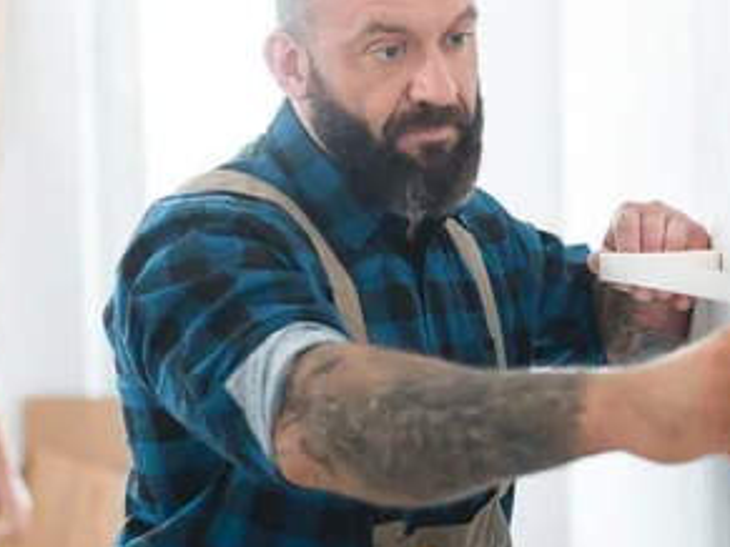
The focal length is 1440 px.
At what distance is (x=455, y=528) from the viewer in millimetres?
1216

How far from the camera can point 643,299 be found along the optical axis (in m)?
1.27

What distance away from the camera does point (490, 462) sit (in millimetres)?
770

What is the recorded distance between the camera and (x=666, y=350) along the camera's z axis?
127 centimetres

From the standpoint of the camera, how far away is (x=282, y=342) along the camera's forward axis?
0.85 metres

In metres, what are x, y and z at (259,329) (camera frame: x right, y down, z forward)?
(-0.06, 0.03, 0.89)

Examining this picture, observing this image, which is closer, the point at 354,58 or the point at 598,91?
the point at 354,58

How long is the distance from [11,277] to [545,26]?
47.8 inches

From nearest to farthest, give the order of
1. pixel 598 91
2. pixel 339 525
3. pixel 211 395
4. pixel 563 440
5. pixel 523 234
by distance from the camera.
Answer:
1. pixel 563 440
2. pixel 211 395
3. pixel 339 525
4. pixel 523 234
5. pixel 598 91

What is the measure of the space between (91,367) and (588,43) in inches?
53.8

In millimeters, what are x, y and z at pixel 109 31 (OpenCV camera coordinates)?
(-525, -497, 2973)

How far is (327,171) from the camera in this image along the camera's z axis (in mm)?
1201

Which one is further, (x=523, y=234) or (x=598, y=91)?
(x=598, y=91)

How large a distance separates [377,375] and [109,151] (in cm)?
227

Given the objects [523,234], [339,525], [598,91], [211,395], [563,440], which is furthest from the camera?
[598,91]

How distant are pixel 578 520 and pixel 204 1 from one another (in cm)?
131

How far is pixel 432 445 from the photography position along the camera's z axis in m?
0.78

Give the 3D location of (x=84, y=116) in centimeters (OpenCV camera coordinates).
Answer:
(-58, -32, 298)

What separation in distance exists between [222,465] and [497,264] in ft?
1.12

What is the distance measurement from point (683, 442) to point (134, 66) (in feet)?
7.80

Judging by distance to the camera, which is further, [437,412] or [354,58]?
[354,58]

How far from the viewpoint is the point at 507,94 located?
9.50 ft

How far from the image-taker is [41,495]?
114 inches
